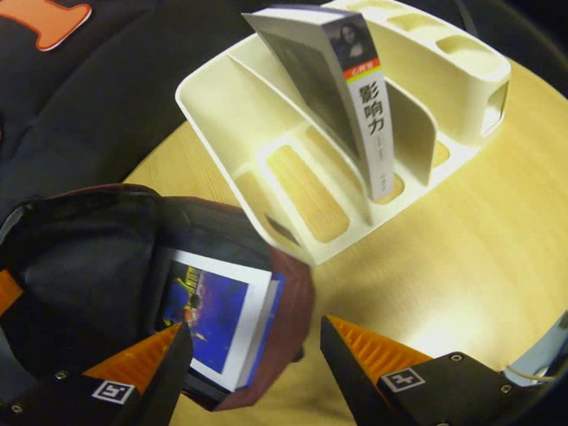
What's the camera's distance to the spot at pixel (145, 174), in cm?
53.6 cm.
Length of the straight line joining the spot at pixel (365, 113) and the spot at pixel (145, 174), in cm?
54.5 cm.
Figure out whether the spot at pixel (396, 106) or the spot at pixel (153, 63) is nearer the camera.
The spot at pixel (396, 106).
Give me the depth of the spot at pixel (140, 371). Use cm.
7.5 cm.
